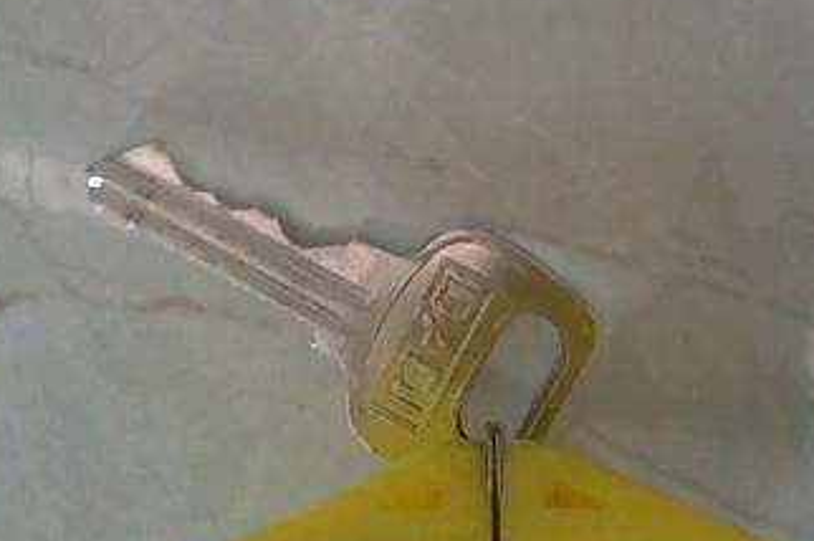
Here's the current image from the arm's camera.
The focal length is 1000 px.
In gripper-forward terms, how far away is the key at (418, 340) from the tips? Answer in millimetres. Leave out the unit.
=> 15
